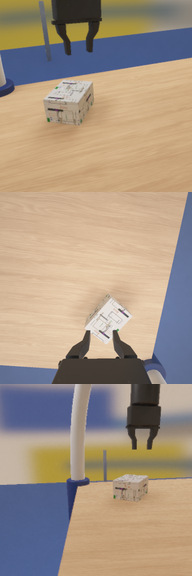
In the actual world, point (172, 331) is how far from the box at (107, 319)?
A) 297 cm B) 151 cm C) 584 cm
B) 151 cm
Order point (148, 378) and point (178, 219) by distance to the camera: which is closest?
A) point (148, 378) B) point (178, 219)
A) point (148, 378)
closer to camera: point (172, 331) or point (113, 254)?
A) point (172, 331) B) point (113, 254)
B) point (113, 254)
How far is the box at (107, 319) from me, looking through this camera?
A) 8 cm B) 14 cm C) 46 cm D) 25 cm
D) 25 cm
How far do you reckon point (178, 219) is from point (148, 378)?
A) 54 cm B) 36 cm C) 24 cm D) 16 cm
B) 36 cm
